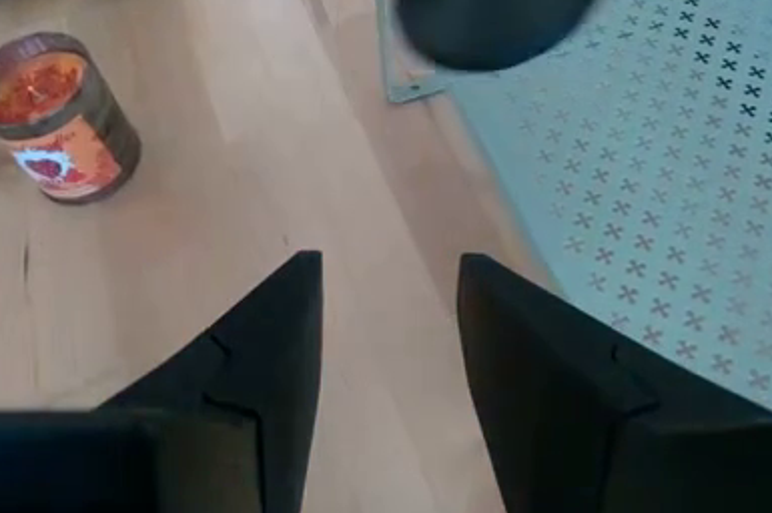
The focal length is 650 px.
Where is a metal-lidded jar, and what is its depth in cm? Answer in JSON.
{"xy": [39, 95], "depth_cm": 38.5}
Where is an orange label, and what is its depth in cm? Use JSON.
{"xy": [65, 157], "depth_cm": 39.8}
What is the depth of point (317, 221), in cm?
41.7
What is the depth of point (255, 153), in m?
0.452
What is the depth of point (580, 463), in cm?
6.6
